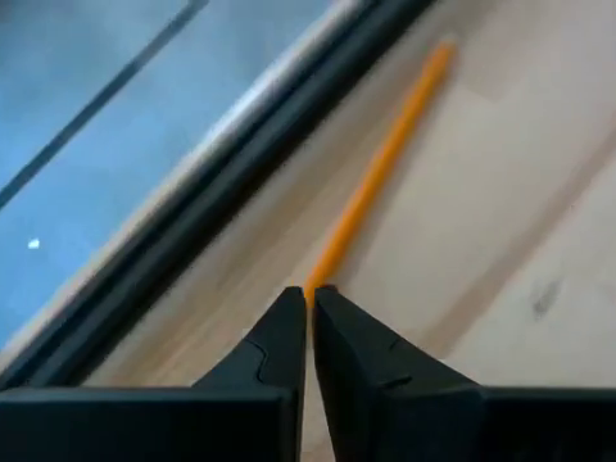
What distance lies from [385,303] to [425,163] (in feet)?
0.181

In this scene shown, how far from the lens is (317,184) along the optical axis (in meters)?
0.166

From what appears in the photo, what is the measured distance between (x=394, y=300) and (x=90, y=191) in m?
1.430

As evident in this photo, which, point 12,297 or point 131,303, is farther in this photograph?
point 12,297

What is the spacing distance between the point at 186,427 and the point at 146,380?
5.24 inches

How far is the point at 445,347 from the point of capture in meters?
0.134

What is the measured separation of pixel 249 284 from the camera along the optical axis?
0.515ft

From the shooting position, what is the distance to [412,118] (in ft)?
0.543

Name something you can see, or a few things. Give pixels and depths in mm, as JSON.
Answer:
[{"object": "black rail", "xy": [286, 95], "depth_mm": 173}]

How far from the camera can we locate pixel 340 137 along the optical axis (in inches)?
6.74

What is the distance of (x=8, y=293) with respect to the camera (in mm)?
1259

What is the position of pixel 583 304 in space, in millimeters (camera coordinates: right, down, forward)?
(82, 22, 130)

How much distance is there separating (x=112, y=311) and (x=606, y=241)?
0.550 ft

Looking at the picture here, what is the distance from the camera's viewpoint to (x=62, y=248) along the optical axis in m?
1.277

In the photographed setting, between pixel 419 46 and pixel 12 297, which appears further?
pixel 12 297

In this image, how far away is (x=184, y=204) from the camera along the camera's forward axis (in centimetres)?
16.0

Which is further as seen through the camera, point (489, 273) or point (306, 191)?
point (306, 191)

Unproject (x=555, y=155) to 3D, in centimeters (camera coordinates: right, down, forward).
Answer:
(8.5, -2.6, 14.9)
